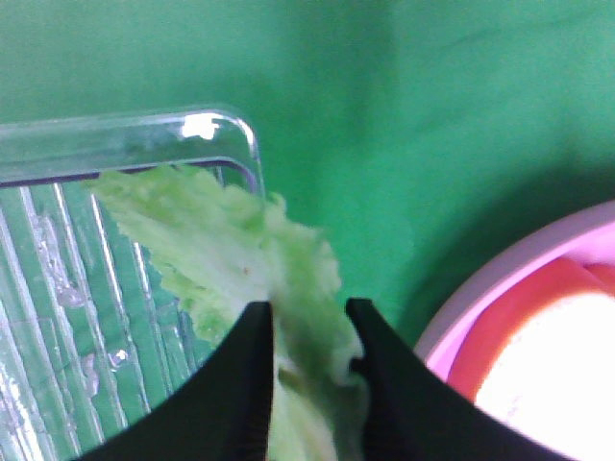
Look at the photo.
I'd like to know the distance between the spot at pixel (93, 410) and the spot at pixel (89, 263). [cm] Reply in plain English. The real-world distance between the spot at pixel (93, 410) and the spot at pixel (89, 263) is approximately 6.6 cm.
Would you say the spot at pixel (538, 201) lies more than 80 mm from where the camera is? yes
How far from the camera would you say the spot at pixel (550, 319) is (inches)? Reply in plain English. The spot at pixel (550, 319) is at a depth of 6.7 in.
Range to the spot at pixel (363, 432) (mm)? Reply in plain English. The camera is separated from the spot at pixel (363, 432) by 100 mm.
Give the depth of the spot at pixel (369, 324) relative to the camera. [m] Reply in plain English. The spot at pixel (369, 324) sits 0.101 m from the camera.
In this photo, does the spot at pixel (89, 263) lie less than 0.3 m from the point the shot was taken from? yes
